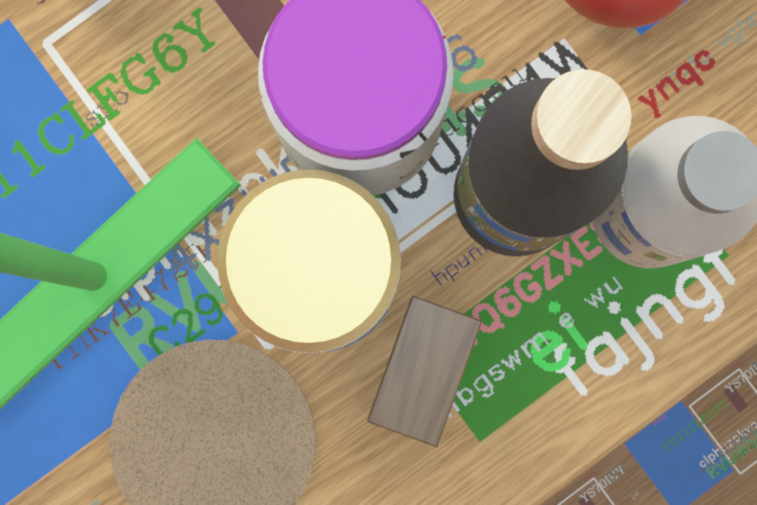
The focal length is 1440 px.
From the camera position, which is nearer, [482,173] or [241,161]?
[482,173]

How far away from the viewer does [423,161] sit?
26.00 inches

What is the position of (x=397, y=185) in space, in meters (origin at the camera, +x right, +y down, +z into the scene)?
(0.009, -0.031, 0.675)

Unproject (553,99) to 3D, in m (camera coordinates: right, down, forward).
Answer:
(0.056, -0.049, 0.460)

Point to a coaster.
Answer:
[212,429]

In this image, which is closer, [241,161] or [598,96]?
[598,96]

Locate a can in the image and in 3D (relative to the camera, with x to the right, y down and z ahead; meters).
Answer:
(309, 261), at (-0.028, 0.004, 0.578)

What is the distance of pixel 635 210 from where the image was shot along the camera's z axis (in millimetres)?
584

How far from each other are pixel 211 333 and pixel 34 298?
84 mm

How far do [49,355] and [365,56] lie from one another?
0.222 meters

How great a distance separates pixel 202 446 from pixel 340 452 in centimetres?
6.5

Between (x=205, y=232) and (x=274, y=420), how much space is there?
0.312 ft

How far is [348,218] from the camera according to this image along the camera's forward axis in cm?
57.9

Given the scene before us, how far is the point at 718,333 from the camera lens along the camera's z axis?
685 mm

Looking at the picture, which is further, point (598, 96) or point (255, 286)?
point (255, 286)

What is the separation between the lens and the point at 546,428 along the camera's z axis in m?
0.683

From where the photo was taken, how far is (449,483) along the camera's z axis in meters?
0.681

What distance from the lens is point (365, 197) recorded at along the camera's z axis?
0.581 m

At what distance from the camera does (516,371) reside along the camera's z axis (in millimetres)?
684
